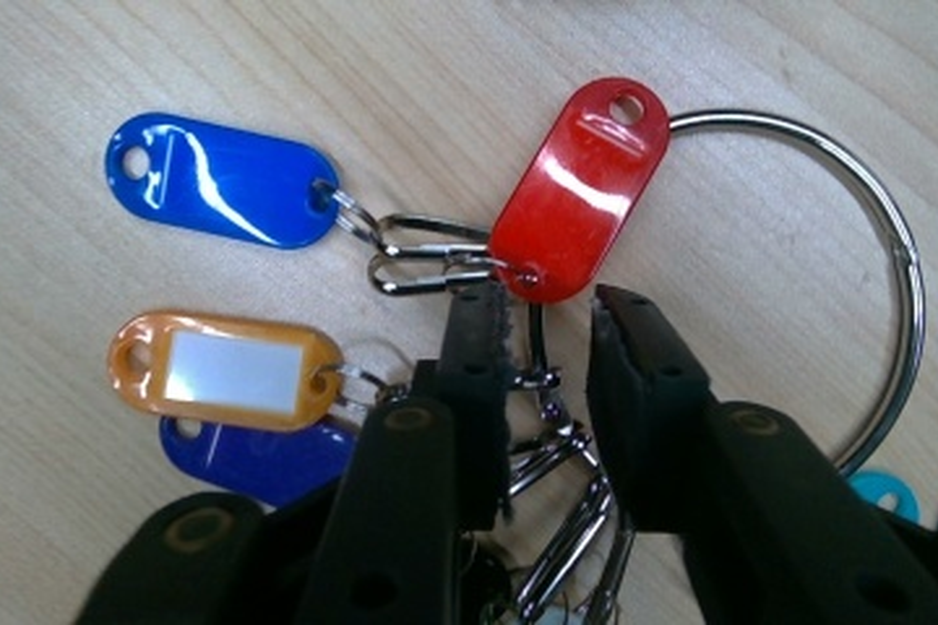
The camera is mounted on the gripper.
If the image were mirrored left to right before planning, on which side, right or left, would the blue tag near column 212, row 178 appear?
(a) left
(b) right
Answer: b
If I put my fingers on the right side of the red tag near column 569, row 204, from the camera's view, are they between the red tag near column 569, row 204 and the blue tag near column 212, row 178?
(a) yes
(b) no
Answer: b
